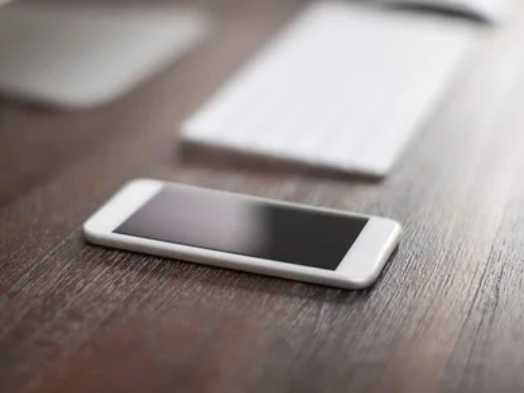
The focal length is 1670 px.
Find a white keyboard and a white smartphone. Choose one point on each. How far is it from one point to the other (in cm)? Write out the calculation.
White keyboard: pixel (338, 89), depth ≈ 100.8 cm
White smartphone: pixel (245, 234), depth ≈ 82.5 cm
Difference in the image plane ≈ 9.7 cm
Depth difference = 100.8 − 82.5 = 18.3 cm
Total distance = √(difference in the image plane² + depth difference²) = √(9.7² + 18.3²) = 20.7 cm
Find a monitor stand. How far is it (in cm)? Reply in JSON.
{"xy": [80, 47], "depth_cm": 107.6}
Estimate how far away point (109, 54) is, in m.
1.066
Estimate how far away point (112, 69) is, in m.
1.041
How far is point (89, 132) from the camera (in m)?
0.956
